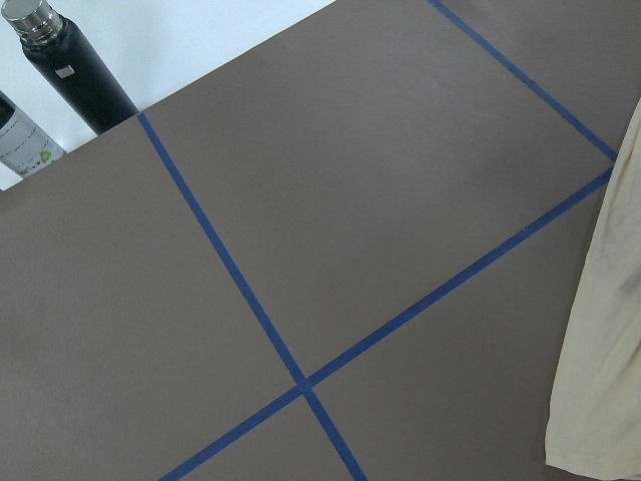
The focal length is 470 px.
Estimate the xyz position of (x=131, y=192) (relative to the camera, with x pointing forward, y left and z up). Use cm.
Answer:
(54.8, 22.3, 5.9)

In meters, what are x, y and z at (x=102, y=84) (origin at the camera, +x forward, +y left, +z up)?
(0.604, 0.283, 0.206)

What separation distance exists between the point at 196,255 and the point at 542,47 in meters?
0.477

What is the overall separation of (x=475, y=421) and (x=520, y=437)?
39 millimetres

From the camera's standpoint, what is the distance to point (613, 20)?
566 millimetres

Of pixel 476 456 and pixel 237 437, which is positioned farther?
pixel 237 437

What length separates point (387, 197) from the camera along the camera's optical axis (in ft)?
1.668

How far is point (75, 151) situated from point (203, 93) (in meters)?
0.175

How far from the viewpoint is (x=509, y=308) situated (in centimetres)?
44.8

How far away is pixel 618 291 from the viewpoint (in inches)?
17.31

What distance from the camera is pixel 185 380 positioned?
45.5 cm

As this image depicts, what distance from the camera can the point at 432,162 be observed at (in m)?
0.519

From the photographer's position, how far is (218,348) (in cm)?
46.4

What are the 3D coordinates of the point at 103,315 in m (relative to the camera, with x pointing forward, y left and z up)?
(0.492, 0.230, -0.076)

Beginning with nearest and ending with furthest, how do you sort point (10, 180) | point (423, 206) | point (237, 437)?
point (237, 437), point (423, 206), point (10, 180)

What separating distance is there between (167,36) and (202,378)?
1.848ft

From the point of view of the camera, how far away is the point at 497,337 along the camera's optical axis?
438 millimetres

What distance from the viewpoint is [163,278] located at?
501mm

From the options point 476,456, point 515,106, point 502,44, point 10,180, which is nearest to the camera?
point 476,456

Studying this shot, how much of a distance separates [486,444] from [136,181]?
1.521ft

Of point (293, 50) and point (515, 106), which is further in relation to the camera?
point (293, 50)

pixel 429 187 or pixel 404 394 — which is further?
pixel 429 187

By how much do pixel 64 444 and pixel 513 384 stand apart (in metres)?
0.425
